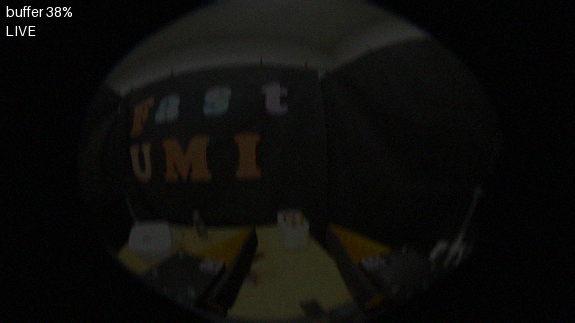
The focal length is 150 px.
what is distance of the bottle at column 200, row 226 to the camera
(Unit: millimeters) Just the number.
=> 534
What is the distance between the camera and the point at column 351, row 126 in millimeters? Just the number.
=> 805
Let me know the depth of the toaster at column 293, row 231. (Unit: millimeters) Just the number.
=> 536
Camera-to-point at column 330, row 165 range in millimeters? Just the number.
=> 956
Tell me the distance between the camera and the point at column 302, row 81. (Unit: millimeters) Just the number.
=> 962
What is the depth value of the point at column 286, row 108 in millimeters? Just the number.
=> 891
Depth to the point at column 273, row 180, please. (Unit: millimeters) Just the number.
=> 880
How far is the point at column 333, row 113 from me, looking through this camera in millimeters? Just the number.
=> 928
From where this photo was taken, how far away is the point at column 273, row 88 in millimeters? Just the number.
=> 853
